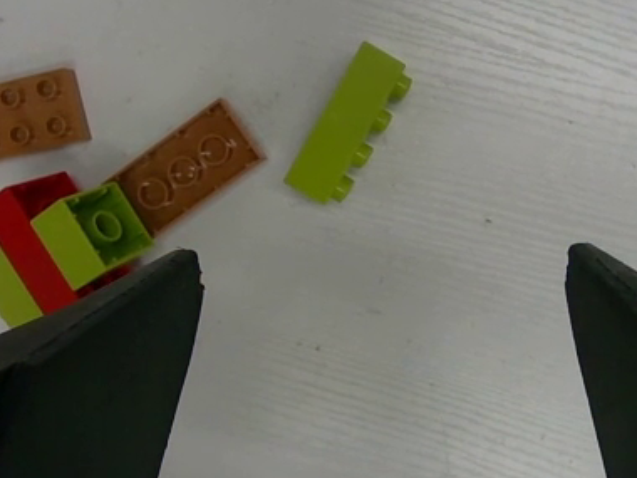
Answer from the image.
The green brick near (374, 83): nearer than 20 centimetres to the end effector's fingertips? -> yes
